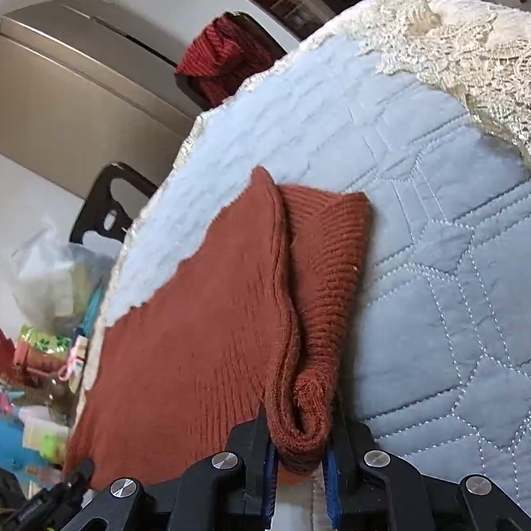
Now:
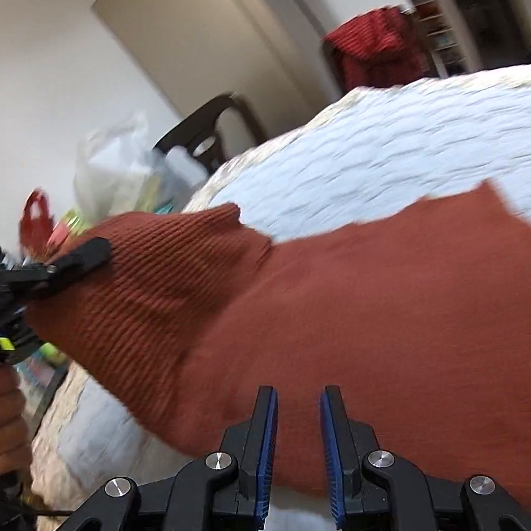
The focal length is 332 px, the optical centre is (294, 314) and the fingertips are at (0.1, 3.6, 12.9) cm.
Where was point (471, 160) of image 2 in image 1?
[274, 144]
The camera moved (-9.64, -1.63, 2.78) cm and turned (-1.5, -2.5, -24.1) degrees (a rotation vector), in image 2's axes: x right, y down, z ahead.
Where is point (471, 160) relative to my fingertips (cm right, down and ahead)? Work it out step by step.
In image 1: (274, 144)
Lens distortion: too large to triangulate
Estimated depth ≈ 23.7 cm
Right of the camera ≈ 15.4 cm
Down from the camera ≈ -13.5 cm
Offset = (right, down, depth) - fingertips = (15.4, -13.5, 23.7) - (0.1, 3.6, 12.9) = (15.3, -17.1, 10.8) cm
Is that point where the fingertips would close? no
